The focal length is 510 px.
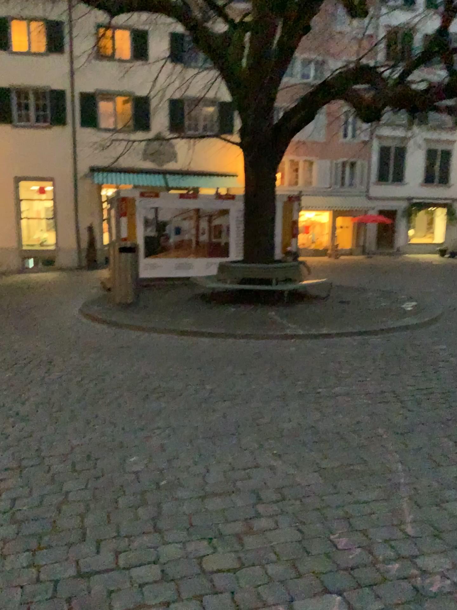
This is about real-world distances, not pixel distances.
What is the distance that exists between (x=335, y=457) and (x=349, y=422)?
0.65m

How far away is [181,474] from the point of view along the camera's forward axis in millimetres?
2986

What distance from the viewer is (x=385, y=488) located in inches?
112

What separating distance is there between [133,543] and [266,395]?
2.31 metres

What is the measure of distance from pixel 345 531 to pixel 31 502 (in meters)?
1.62

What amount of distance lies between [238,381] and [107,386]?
1.23 meters

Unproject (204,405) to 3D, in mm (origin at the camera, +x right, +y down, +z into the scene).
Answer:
(-191, 891, 4223)

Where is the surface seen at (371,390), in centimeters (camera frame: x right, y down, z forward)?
(130, 84, 458)

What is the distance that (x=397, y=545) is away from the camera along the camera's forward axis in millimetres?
2316

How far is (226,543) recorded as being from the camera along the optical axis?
232 cm

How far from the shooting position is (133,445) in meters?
3.39

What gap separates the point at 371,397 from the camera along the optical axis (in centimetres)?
438

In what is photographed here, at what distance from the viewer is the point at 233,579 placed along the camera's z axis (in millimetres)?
2094

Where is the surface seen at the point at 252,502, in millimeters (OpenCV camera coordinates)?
(131, 1080, 2674)

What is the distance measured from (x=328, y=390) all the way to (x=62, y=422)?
231 cm

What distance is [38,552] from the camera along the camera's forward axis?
2254 mm

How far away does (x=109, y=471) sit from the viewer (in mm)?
3010
